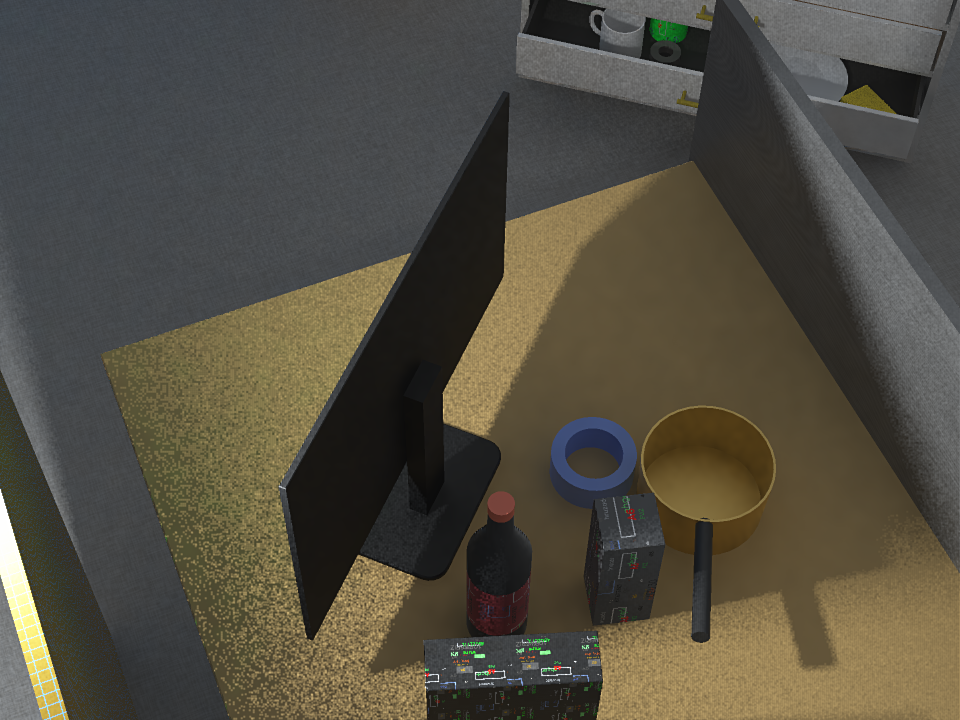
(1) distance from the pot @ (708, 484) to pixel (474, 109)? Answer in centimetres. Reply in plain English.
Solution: Somewhere around 168 centimeters.
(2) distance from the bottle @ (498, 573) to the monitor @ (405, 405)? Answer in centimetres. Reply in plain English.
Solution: Somewhere around 22 centimeters.
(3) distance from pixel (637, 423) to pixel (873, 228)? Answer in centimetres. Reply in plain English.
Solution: Somewhere around 42 centimeters.
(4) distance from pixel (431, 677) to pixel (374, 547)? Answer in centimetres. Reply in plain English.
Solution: Somewhere around 39 centimeters.
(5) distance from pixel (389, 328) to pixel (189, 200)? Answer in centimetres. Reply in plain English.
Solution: Somewhere around 184 centimeters.
